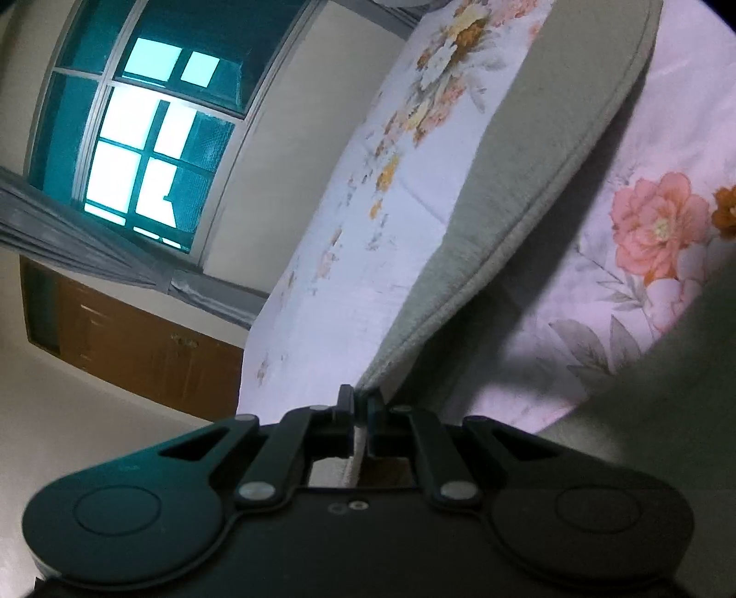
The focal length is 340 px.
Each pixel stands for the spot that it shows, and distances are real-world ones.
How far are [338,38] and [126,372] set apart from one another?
2514mm

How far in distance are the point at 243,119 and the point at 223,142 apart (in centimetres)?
16.1

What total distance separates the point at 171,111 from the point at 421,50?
1.372 m

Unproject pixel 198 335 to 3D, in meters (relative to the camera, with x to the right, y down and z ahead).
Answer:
(-1.047, 0.099, 1.964)

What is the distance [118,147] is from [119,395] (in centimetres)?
181.8

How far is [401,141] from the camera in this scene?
57.6 cm

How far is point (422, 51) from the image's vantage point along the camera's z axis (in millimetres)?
703

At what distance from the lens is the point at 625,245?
0.128 metres

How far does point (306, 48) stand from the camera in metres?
1.237

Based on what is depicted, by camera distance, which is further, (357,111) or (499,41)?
(357,111)

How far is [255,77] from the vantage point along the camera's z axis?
1.325 metres

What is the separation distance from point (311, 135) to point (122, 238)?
118.5 cm

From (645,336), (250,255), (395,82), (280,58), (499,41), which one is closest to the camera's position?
(645,336)

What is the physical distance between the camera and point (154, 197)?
158.3cm

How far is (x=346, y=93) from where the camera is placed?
1.380 m

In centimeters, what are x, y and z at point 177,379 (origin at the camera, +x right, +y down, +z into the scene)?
(-133.1, 42.1, 214.0)

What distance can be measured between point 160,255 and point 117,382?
1192 millimetres

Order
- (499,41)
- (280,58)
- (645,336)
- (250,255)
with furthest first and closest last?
(250,255)
(280,58)
(499,41)
(645,336)

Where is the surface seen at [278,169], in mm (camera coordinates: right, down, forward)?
(-434, -740, 1547)

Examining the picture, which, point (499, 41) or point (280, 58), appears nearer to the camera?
point (499, 41)

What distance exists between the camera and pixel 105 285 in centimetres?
167.1

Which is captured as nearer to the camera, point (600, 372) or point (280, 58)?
point (600, 372)

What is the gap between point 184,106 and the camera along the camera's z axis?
1.340m
